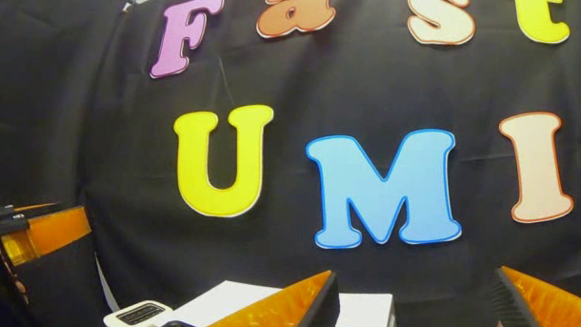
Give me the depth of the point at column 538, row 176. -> 20.9 inches
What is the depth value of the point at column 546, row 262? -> 20.0 inches
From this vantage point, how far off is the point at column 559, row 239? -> 19.6 inches
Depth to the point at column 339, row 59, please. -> 27.7 inches
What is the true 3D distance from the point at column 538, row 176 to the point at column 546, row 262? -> 10.1 inches
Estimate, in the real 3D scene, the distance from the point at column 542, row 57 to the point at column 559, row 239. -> 21.6 inches
